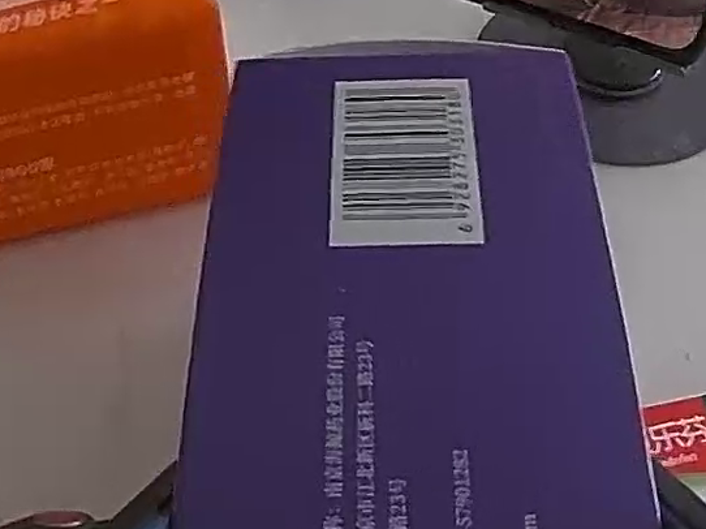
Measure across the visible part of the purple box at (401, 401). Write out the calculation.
Real size ≈ 5.5 cm
Edges: (184, 414), (635, 389)
Size in the image = sqrt((635 - 184)^2 + (414 - 389)^2) = 452 px
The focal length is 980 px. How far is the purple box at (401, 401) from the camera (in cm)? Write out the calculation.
Distance = focal length * real size / size in the image = 980 * 5.5 / 452 = 11.9 cm
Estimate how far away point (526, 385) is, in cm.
11.6
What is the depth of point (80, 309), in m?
0.245
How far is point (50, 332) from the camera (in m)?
0.240
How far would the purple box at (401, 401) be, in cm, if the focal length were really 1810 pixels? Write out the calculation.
Distance = focal length * real size / size in the image = 1810 * 5.5 / 452 = 22.0 cm
